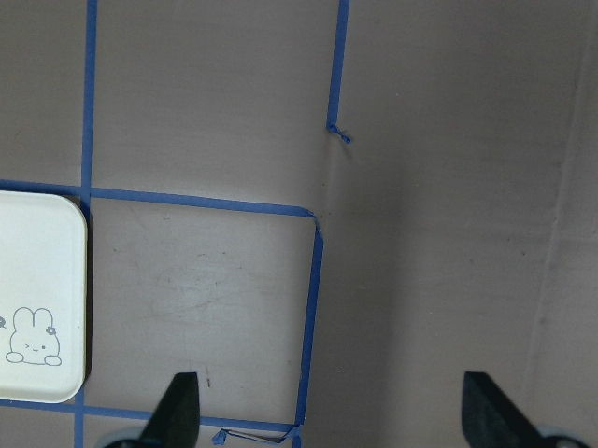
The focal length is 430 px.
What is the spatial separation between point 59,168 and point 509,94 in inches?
17.89

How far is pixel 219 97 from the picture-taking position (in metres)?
0.426

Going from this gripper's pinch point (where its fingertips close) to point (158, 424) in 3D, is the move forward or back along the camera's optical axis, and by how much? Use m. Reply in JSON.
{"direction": "back", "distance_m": 0.047}

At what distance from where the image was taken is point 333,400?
1.545ft

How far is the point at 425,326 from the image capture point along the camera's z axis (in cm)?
45.9

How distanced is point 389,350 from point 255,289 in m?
0.157

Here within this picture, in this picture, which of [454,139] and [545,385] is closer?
[454,139]

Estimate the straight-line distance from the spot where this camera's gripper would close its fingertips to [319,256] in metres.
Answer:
0.290

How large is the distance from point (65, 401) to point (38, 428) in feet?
0.153

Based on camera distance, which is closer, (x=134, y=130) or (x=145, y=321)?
(x=134, y=130)

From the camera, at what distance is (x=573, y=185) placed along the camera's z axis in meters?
0.439

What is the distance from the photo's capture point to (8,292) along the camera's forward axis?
1.480 ft

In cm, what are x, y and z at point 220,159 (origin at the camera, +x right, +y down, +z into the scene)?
(-8.1, -6.7, 43.5)

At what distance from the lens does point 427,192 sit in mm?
440

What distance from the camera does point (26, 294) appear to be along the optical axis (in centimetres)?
45.1

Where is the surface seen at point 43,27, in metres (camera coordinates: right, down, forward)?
(-0.249, -0.192, 0.416)

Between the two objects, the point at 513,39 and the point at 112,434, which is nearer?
the point at 513,39

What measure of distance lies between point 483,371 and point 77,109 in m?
0.500

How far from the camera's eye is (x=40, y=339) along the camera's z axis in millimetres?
458

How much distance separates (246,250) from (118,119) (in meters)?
0.182

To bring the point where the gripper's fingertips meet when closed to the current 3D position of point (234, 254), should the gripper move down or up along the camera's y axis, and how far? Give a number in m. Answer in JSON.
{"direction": "up", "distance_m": 0.028}

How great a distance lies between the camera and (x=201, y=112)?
428 millimetres

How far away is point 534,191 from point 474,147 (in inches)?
3.07

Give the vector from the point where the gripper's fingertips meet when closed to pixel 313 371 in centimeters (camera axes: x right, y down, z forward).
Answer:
(0.1, 10.0, 30.6)

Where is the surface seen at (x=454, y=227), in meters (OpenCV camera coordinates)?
(0.157, 0.001, 0.445)
